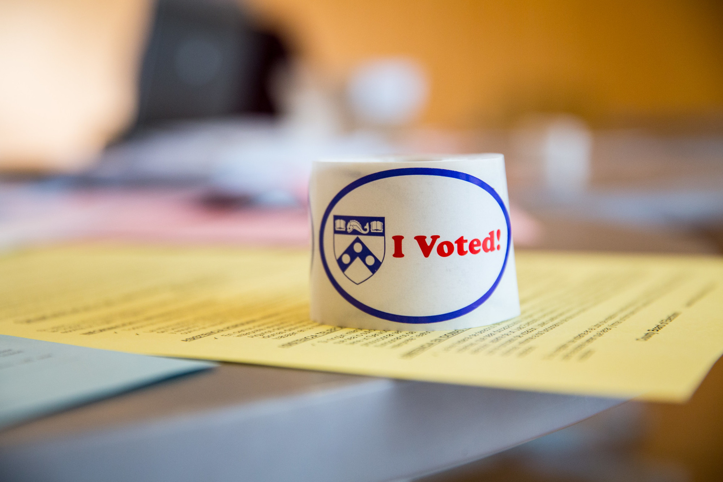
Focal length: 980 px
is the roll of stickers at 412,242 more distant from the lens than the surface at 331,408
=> Yes
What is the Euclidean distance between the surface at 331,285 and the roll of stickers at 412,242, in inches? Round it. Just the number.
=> 1
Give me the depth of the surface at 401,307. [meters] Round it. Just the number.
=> 0.26
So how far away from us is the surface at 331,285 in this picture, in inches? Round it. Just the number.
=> 11
